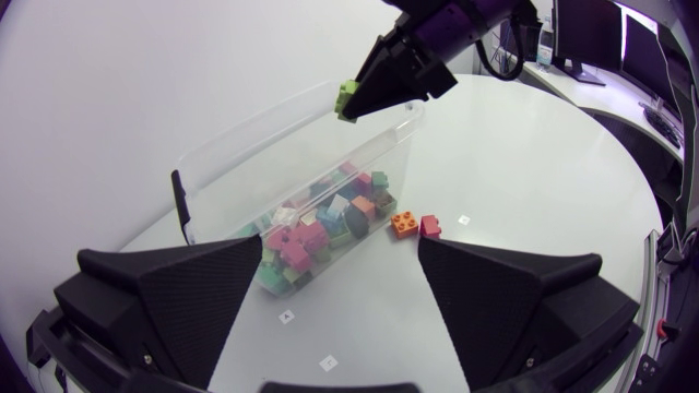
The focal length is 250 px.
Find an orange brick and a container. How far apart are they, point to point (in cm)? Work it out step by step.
Orange brick: pixel (404, 223), depth: about 34.2 cm
Container: pixel (295, 176), depth: about 40.5 cm
Difference in the image plane: about 17.9 cm
Depth difference = 40.5 - 34.2 = 6.3 cm
Total distance = sqrt(difference in the image plane^2 + depth difference^2) = sqrt(17.9^2 + 6.3^2) = 19.0 cm
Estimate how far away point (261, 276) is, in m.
0.241
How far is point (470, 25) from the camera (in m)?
0.150
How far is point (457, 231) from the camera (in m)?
0.336
